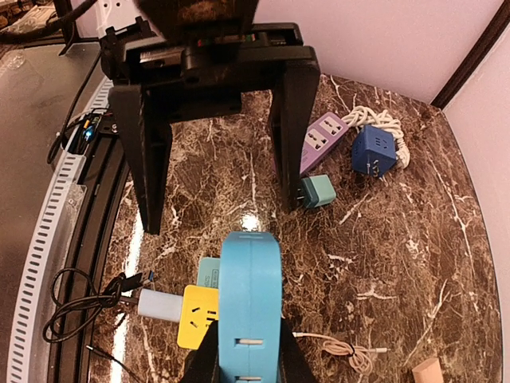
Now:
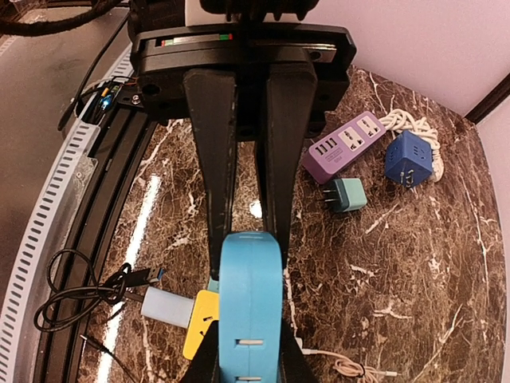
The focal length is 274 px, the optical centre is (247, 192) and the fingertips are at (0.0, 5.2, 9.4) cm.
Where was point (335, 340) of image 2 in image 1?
[322, 325]
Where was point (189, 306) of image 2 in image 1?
[179, 302]
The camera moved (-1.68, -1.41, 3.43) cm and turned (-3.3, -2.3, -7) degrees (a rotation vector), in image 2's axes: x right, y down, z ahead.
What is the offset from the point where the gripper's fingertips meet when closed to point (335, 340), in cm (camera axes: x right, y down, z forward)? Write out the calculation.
Match in image 1: (322, 325)
Lens distortion: too large to triangulate
Estimated depth ≈ 28.9 cm
Right of the camera ≈ 10.7 cm
Down from the camera ≈ 18.0 cm
From the fingertips = (right, down, depth) − fingertips = (10.7, 18.0, 28.9) − (0.0, 5.2, 9.4) = (10.7, 12.8, 19.5) cm
Would the fingertips close on that exact spot? no
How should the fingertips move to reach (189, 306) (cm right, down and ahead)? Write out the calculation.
Match in image 1: (179, 302)
Lens distortion: significant, but it mostly cancels in the depth
Corrected for the turn = (179, 302) rotated by (3.3, 2.3, 7) degrees = (180, 275)
Shift in y = 275 − 306 = -31 px
Pixels from centre = 275 − 192 = 83 px
Depth = (focal length × move down − pixels from centre × move ahead) / shift = (274 × (-1.41) − 83 × 3.43) / (-31) = (-386.34 − 284.69) / (-31) = -671.03 / (-31) = 21.6 cm
Right of the camera ≈ -5.0 cm
Down from the camera ≈ 9.7 cm
From the fingertips = (right, down, depth) − fingertips = (-5.0, 9.7, 21.6) − (0.0, 5.2, 9.4) = (-5.0, 4.5, 12.2) cm
Would the fingertips close on that exact spot? no
